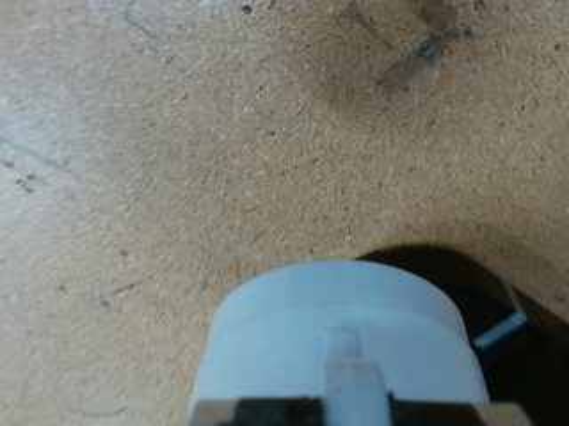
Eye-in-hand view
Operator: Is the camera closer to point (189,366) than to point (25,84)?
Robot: No.
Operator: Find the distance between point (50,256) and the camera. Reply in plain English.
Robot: Point (50,256) lies at roughly 30.3 cm from the camera.
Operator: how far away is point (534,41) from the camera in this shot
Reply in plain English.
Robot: The estimated depth of point (534,41) from the camera is 24.4 cm.
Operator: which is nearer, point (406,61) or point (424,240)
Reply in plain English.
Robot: Measured from the camera, the closer of point (406,61) and point (424,240) is point (406,61).
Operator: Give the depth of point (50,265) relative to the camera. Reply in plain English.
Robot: The distance from the camera to point (50,265) is 30.7 cm.
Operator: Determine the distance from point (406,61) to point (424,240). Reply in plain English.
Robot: From point (406,61) to point (424,240) it is 11.0 cm.
